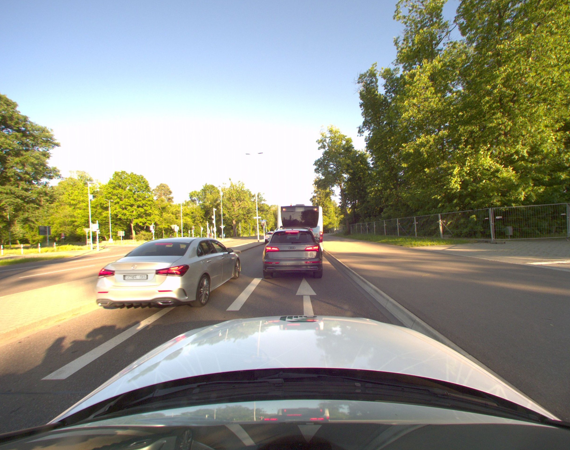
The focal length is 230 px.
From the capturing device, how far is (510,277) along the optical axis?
5.17 m

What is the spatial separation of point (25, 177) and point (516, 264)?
134 ft

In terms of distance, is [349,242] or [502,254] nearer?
[502,254]

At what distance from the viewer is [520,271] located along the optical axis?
5.50m

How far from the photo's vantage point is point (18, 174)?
84.1ft

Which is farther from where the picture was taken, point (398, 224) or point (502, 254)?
point (398, 224)

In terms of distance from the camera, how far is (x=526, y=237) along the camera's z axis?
45.4 feet

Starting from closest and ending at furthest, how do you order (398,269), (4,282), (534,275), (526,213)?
(534,275) < (398,269) < (4,282) < (526,213)

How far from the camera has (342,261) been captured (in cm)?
949

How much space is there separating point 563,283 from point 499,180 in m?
12.7

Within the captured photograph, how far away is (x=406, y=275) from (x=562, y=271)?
3539 mm

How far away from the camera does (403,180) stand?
26.9 meters

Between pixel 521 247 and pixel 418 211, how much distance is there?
11107mm

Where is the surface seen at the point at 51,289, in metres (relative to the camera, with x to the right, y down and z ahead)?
(-5.93, 1.63, 6.06)

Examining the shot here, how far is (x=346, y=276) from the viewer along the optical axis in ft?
23.8

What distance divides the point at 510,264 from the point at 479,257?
5.45 feet

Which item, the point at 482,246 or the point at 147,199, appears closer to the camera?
the point at 482,246

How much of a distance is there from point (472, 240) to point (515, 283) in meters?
11.6

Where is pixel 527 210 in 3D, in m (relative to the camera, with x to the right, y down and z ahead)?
(14.05, -0.84, 12.51)

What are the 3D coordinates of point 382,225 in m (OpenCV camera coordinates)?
(12.59, 0.12, 28.81)

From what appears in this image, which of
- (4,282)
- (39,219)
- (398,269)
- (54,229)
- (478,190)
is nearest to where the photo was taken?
(398,269)

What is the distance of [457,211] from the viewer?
47.0 feet

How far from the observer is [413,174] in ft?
68.7
